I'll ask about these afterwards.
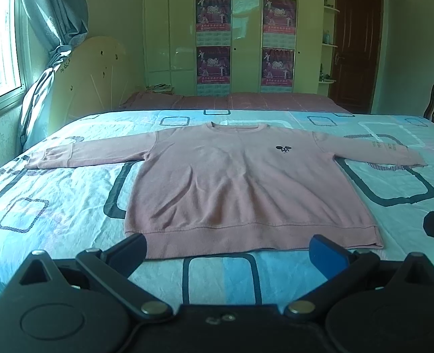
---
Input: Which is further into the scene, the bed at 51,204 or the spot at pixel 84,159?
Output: The spot at pixel 84,159 sits farther back.
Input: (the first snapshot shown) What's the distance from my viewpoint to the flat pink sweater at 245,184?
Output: Somewhere near 514 millimetres.
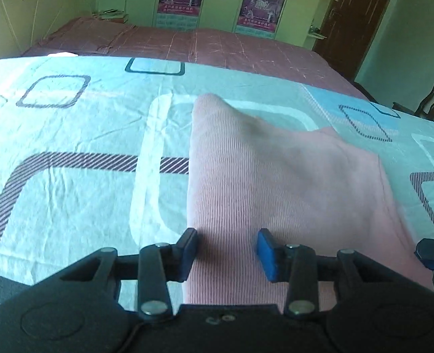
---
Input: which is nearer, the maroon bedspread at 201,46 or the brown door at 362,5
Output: Pretty sure it's the maroon bedspread.
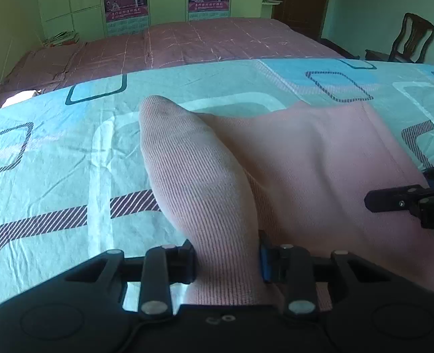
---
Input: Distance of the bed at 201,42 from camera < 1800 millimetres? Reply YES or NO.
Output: YES
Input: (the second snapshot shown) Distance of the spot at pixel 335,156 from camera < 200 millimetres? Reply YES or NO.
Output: NO
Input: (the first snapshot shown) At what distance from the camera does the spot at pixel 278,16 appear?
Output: 2326 millimetres or so.
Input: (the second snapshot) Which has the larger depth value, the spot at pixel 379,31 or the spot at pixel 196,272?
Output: The spot at pixel 379,31 sits farther back.
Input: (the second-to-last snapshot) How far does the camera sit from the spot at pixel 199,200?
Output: That's 174 millimetres.
